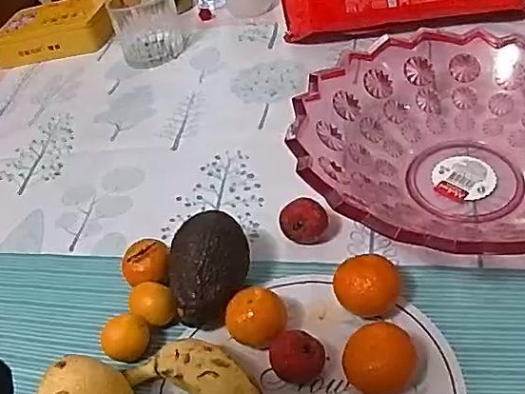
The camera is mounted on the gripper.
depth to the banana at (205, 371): 13.6 inches
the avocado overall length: 3.1 inches
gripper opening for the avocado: 2.1 inches
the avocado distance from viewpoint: 15.0 inches
